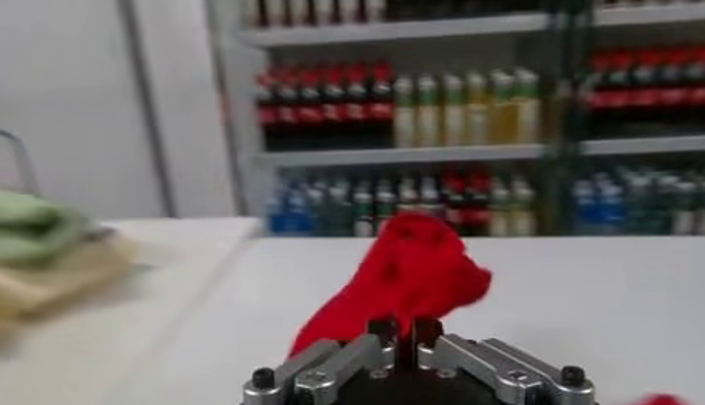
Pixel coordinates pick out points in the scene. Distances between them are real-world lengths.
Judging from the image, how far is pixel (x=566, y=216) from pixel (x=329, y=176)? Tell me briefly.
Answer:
About 2.6 ft.
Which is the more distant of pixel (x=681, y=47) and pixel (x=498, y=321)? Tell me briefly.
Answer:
Looks like pixel (x=681, y=47).
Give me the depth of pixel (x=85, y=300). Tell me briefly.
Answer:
About 1.9 ft.
